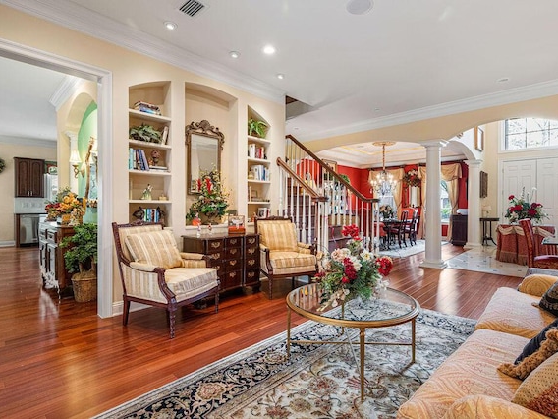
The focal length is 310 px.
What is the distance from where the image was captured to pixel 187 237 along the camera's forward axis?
4.00 metres

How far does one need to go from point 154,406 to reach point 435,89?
5.55 meters

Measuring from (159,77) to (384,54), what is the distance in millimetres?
2855

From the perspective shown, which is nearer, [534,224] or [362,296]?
[362,296]

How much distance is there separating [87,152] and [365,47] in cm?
446

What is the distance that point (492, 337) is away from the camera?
177 cm

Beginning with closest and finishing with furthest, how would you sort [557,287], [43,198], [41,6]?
[557,287], [41,6], [43,198]

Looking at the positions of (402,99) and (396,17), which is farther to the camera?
(402,99)

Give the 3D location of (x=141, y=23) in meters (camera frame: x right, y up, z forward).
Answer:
(-1.47, 2.00, 3.36)

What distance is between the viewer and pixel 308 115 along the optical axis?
6.43 m

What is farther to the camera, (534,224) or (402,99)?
(534,224)

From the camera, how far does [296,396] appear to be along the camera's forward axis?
1.98 meters

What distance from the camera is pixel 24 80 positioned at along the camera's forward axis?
201 inches

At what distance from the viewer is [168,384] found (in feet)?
6.99

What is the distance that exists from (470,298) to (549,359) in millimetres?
3445

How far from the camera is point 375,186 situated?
1096 centimetres

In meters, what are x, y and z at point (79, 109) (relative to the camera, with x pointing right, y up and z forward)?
(-3.41, 1.70, 5.37)

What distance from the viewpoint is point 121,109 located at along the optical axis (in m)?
3.54

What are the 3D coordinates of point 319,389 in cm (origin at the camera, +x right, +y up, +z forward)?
(28, -121, 206)

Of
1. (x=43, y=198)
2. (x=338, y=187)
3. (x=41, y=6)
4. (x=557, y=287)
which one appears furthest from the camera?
(x=43, y=198)

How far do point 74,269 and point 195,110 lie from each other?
8.88 feet

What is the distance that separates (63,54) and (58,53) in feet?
0.14

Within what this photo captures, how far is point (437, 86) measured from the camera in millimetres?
4833
